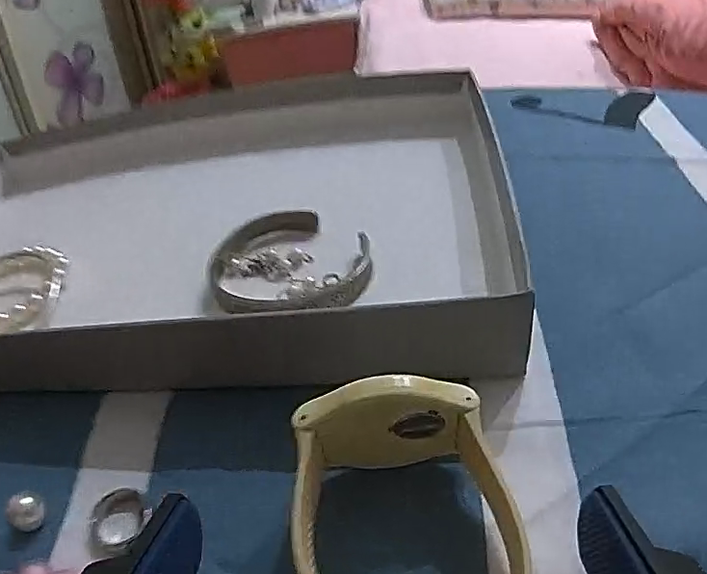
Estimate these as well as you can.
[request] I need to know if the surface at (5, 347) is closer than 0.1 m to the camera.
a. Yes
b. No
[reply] b
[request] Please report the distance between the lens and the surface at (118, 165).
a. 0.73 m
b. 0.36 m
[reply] b
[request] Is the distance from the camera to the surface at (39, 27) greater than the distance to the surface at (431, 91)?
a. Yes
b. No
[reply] a
